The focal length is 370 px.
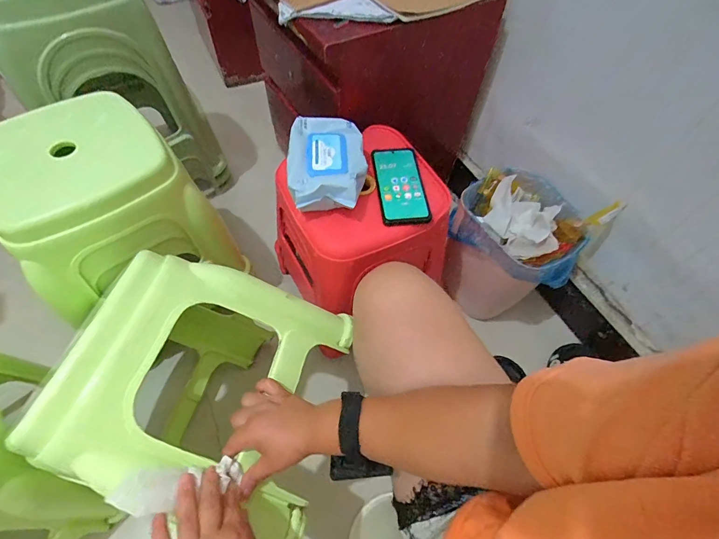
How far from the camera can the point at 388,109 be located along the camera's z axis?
975mm

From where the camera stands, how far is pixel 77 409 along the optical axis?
14.49 inches

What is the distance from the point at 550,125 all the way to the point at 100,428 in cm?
106.2

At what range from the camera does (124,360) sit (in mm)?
406

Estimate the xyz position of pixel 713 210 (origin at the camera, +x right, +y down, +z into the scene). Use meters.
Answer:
(0.566, -0.095, 0.591)

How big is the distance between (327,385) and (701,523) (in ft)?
2.261

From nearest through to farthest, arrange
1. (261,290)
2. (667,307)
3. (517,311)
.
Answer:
(261,290)
(667,307)
(517,311)

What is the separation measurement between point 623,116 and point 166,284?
107.6cm

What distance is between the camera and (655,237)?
2.224 feet

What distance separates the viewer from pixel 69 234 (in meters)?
0.525

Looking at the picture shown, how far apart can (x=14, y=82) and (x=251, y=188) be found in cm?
53.2

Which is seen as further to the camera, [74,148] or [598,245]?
[598,245]

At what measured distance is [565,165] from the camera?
108.0 cm

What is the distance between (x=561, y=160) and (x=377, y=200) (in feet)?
2.405

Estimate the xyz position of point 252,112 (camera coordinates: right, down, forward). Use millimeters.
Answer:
(-381, -558, 1315)

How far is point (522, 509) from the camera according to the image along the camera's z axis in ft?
0.900

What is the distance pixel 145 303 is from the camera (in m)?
0.434

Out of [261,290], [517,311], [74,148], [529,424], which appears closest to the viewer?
[529,424]

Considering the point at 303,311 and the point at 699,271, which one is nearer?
the point at 303,311

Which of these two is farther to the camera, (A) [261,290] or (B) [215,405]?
(B) [215,405]

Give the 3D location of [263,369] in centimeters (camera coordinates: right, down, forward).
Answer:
(-21.4, 22.4, 82.5)

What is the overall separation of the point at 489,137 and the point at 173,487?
99.4 centimetres

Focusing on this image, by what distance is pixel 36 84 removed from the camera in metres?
0.697
